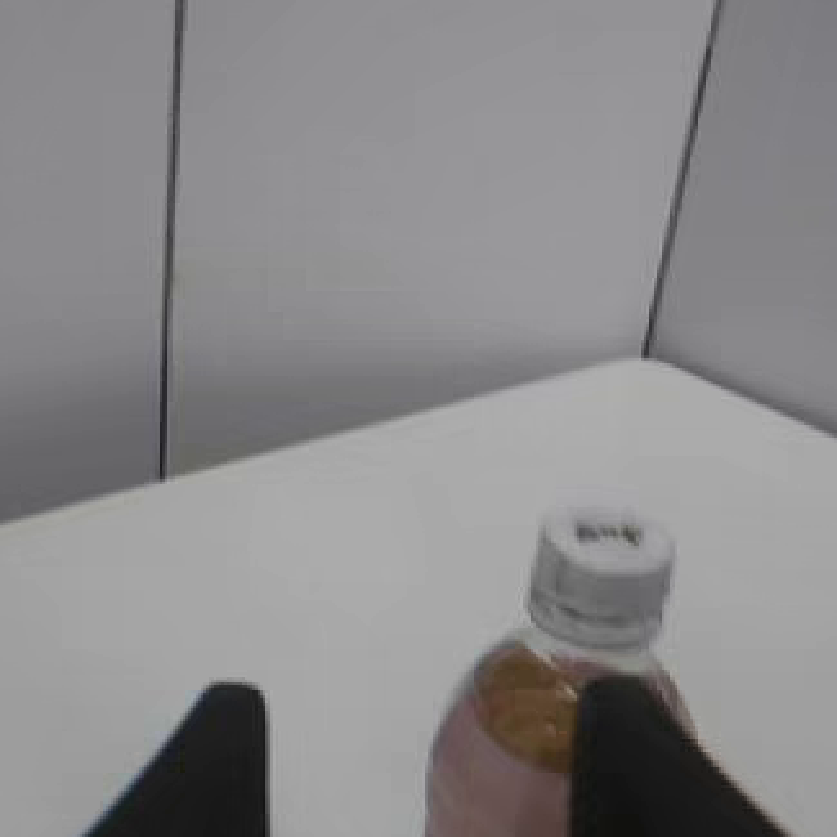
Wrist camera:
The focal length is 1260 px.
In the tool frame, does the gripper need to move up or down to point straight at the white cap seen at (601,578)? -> down
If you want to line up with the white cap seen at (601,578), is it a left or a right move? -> right
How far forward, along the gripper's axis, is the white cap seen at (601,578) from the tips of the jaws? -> 114 millimetres
